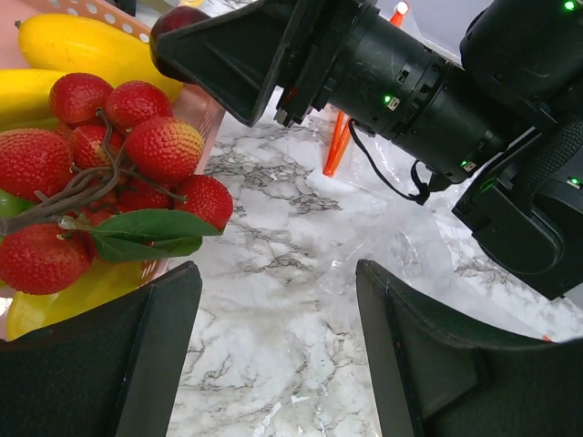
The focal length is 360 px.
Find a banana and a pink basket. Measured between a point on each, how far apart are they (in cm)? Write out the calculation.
Banana: at (25, 86), depth ≈ 22.1 cm
Pink basket: at (195, 108), depth ≈ 35.4 cm
Gap in the image plane ≈ 7.6 cm
Depth gap = 35.4 - 22.1 = 13.3 cm
Distance = sqrt(gap in the image plane^2 + depth gap^2) = sqrt(7.6^2 + 13.3^2) = 15.3 cm
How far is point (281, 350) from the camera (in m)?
0.337
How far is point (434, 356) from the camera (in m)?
0.070
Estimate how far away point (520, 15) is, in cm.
14.9
